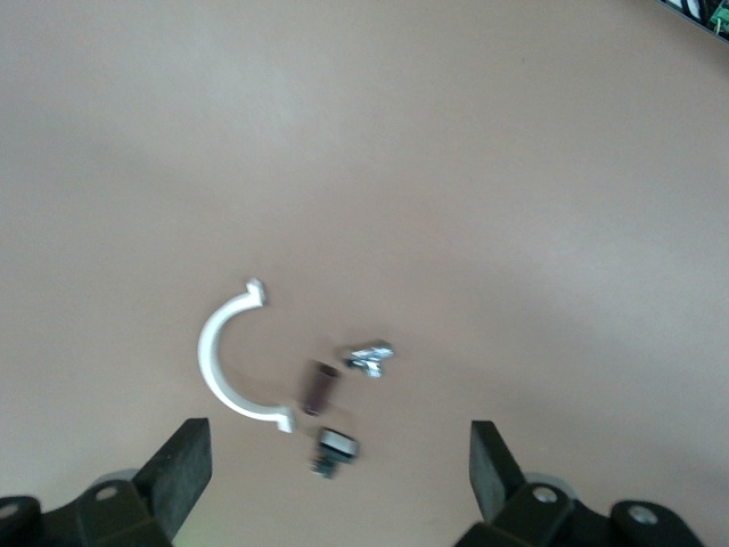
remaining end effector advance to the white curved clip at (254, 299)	38.4 cm.
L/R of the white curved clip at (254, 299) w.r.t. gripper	Left.
